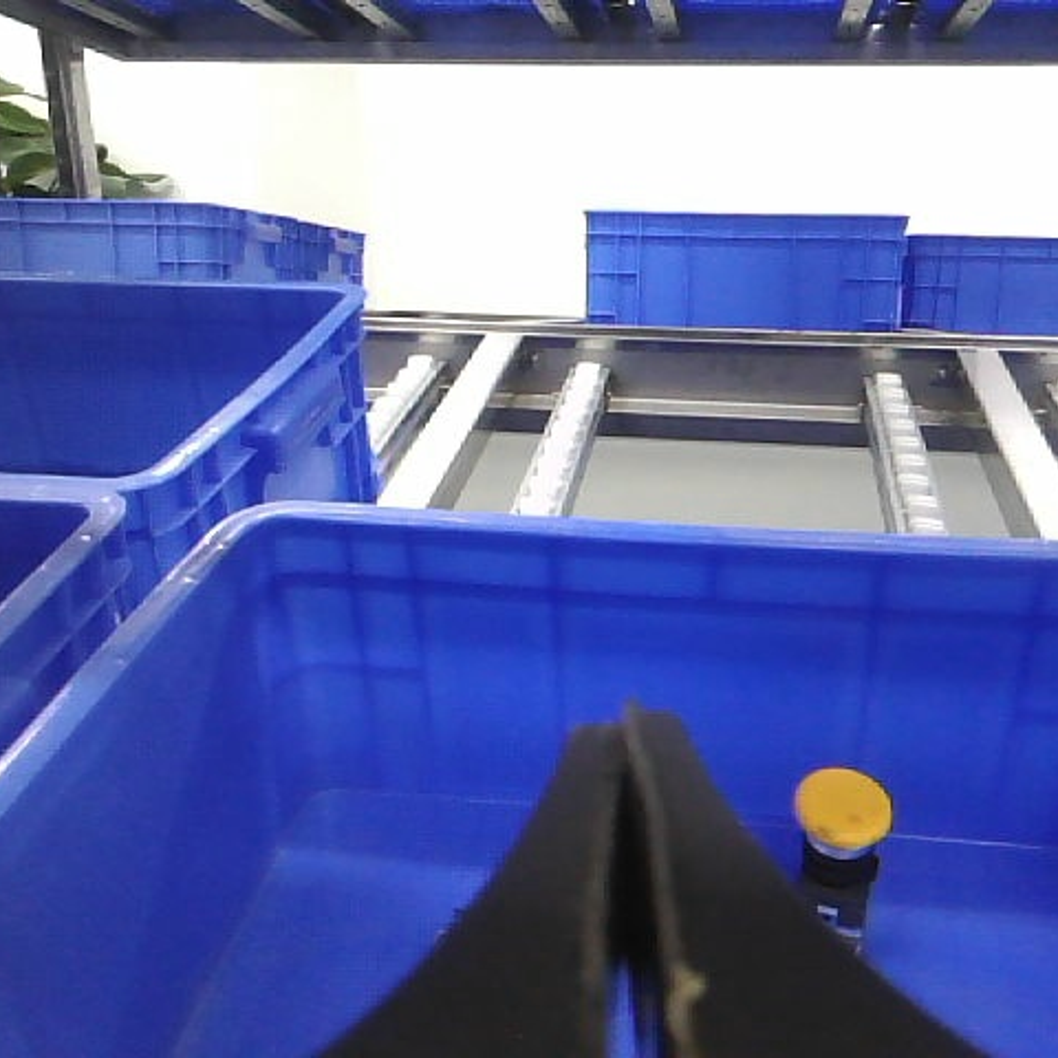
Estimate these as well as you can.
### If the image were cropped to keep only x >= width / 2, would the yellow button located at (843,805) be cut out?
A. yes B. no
B. no

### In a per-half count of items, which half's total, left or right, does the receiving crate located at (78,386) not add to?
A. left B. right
B. right

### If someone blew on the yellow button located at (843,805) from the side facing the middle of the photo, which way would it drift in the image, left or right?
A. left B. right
B. right

